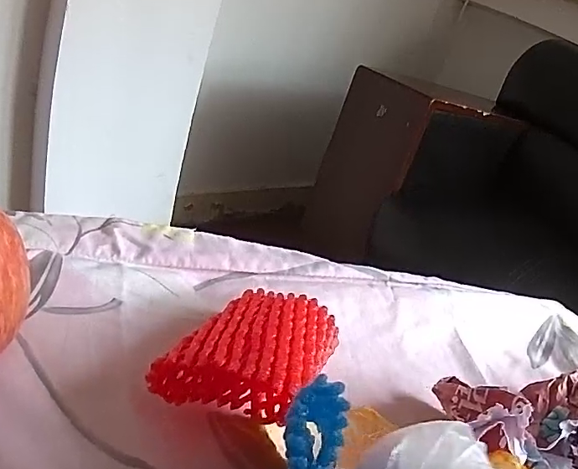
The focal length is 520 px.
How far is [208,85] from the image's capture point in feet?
3.97

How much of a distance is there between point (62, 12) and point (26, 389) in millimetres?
689

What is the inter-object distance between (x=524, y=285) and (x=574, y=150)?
1.880ft

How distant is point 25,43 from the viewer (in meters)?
0.76

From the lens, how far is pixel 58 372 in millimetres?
209

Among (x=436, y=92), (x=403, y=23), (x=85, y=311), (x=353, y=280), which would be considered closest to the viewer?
(x=85, y=311)

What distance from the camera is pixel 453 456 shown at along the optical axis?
144 millimetres

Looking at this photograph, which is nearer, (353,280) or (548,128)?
(353,280)

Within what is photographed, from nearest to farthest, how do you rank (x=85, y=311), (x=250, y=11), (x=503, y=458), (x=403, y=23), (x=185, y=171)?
(x=503, y=458) → (x=85, y=311) → (x=250, y=11) → (x=185, y=171) → (x=403, y=23)

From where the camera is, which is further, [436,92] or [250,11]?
[250,11]

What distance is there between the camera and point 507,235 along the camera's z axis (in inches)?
37.11

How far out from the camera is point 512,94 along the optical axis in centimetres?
124.8

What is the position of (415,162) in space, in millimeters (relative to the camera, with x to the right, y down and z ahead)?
(227, -138, 920)

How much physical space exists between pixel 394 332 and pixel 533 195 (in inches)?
39.85

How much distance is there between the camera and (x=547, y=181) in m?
1.14

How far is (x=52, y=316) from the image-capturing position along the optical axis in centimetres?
23.8

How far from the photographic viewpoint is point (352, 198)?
39.67 inches

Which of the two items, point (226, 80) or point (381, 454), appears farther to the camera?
point (226, 80)

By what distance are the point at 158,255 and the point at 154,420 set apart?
4.35 inches

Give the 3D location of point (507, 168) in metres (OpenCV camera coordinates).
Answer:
(0.534, -0.185, 1.206)

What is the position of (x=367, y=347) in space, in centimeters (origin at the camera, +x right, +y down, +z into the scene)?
(4.4, 6.3, 28.4)

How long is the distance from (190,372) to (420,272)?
717 millimetres

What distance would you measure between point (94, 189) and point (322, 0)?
77.2cm
